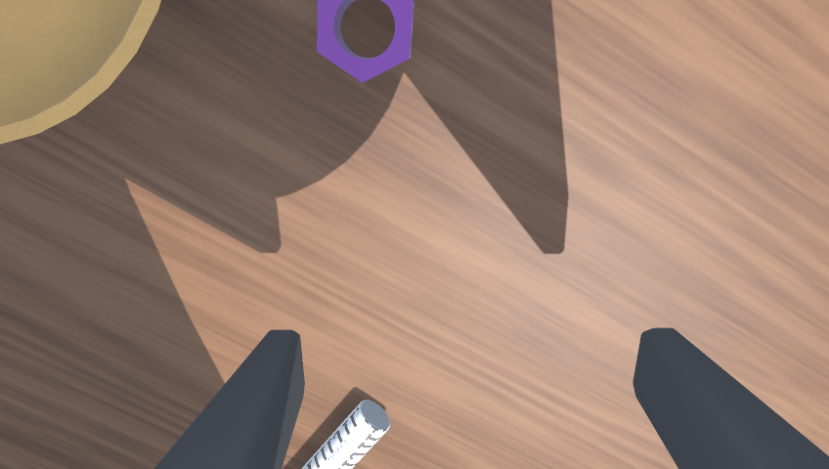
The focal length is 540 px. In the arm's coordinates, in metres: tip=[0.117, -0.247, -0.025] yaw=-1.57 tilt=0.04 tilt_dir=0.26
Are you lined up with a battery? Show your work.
Battery: at (352, 438)
Going straight down, the gripper lands at: (457, 277)
Gap right in the picture ~ -0.028 m
Gap up in the picture ~ -0.043 m
Picture right, in the arm's axes = (cos(yaw), sin(yaw)) = (cos(-1.57), sin(-1.57)) = (0.001, -1.000)
Picture up, in the arm's axes = (-sin(yaw), cos(yaw)) = (1.000, 0.001)
Move = gap right * picture right + gap up * picture up = -0.028 * (0.001, -1.000) + (-0.043) * (1.000, 0.001) = (-0.043, 0.028) m
Target = tip + move = (0.117, -0.247) + (-0.043, 0.028) = (0.074, -0.219) m
Distance to move = sqrt((-0.043)**2 + 0.028**2) = 0.051 m
Lined up (within 0.02 m)? 0.051 >= 0.02, so no
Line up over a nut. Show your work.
Nut: at (338, 47)
Going straight down, the gripper lands at: (457, 277)
Gap right in the picture ~ -0.026 m
Gap up in the picture ~ 0.056 m
Picture right, in the arm's axes = (cos(yaw), sin(yaw)) = (cos(-1.57), sin(-1.57)) = (0.001, -1.000)
Picture up, in the arm's axes = (-sin(yaw), cos(yaw)) = (1.000, 0.001)
Move = gap right * picture right + gap up * picture up = -0.026 * (0.001, -1.000) + 0.056 * (1.000, 0.001) = (0.056, 0.026) m
Target = tip + move = (0.117, -0.247) + (0.056, 0.026) = (0.173, -0.221) m
Distance to move = sqrt(0.056**2 + 0.026**2) = 0.062 m
Lined up before moving (within 0.02 m)? 0.062 >= 0.02, so no
